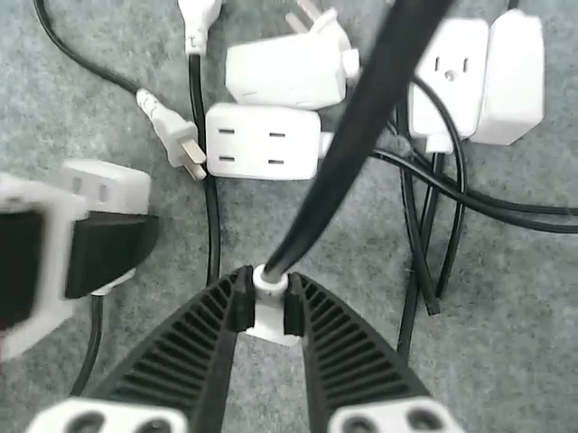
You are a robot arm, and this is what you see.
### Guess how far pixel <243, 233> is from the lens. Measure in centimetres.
20

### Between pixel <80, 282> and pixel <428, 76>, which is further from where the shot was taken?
pixel <428, 76>

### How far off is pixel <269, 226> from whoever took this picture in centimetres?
20

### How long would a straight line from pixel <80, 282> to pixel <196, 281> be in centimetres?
7

